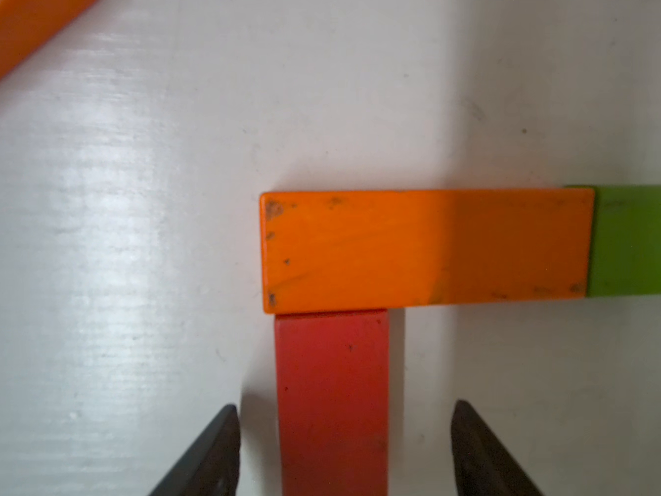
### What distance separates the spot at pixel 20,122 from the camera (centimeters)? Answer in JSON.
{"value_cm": 8.0}

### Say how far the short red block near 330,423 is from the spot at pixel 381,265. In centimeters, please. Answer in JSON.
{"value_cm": 4.2}

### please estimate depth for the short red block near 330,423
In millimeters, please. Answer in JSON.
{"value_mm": 90}

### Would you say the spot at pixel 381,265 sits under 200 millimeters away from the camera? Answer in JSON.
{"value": true}

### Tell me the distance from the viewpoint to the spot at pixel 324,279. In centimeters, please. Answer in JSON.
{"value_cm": 8.3}

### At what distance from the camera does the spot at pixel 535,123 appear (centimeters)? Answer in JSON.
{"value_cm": 9.5}

